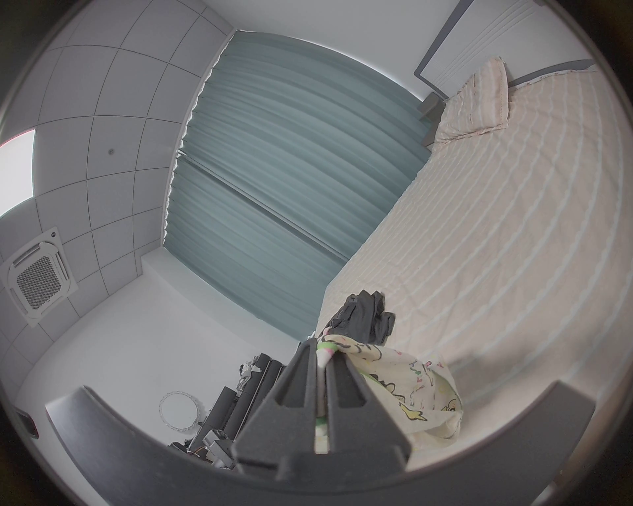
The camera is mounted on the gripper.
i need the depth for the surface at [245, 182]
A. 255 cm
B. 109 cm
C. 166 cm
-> C
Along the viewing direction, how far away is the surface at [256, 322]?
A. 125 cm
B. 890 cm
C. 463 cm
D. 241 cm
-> D
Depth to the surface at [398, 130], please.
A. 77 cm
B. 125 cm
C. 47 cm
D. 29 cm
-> B
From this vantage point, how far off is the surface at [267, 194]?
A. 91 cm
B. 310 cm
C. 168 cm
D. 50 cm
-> C
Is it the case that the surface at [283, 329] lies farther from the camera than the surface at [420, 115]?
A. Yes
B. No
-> A
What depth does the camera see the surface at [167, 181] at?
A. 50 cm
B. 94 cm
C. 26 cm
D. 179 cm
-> D
